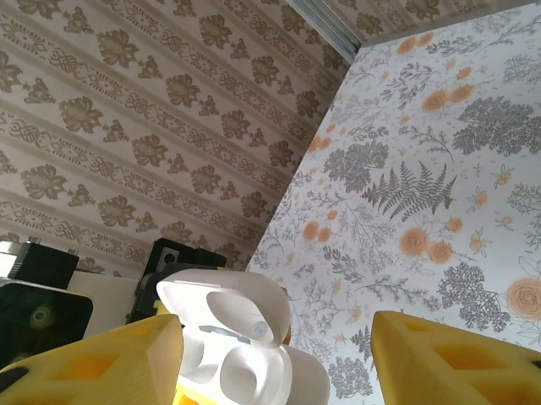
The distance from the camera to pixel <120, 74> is 24.4 inches.
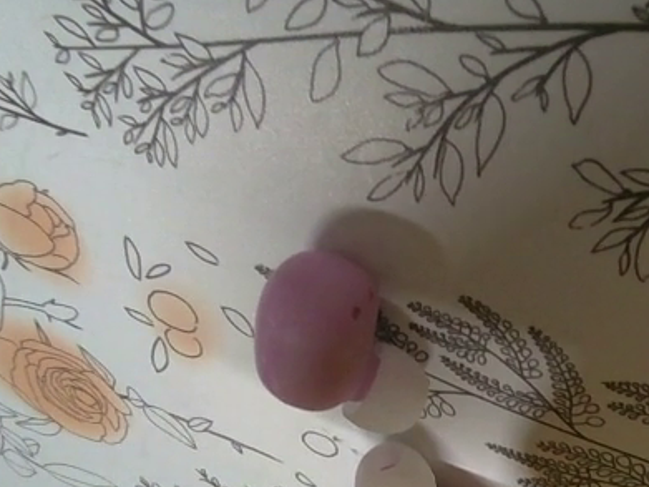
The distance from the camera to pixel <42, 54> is 3.5 inches.
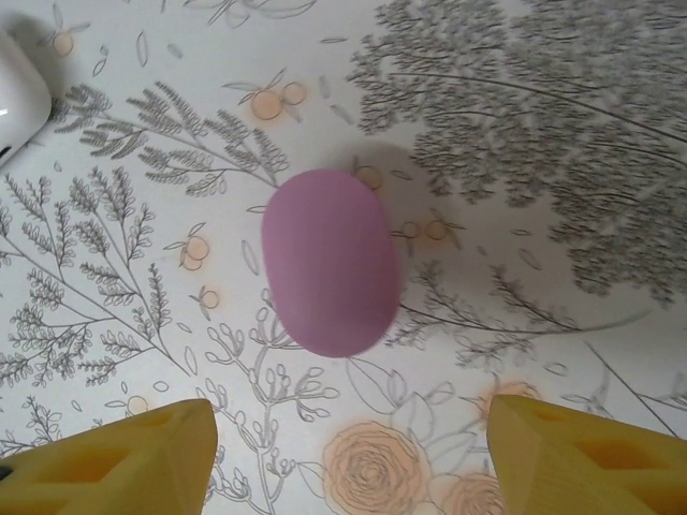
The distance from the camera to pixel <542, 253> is 5.6 inches.
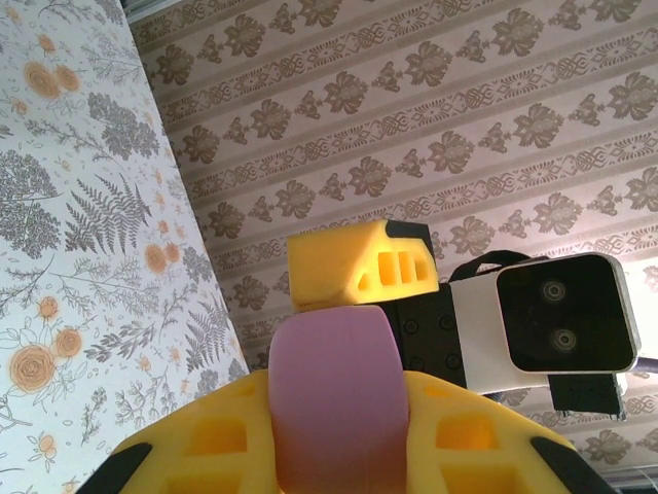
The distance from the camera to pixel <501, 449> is 2.4 inches.
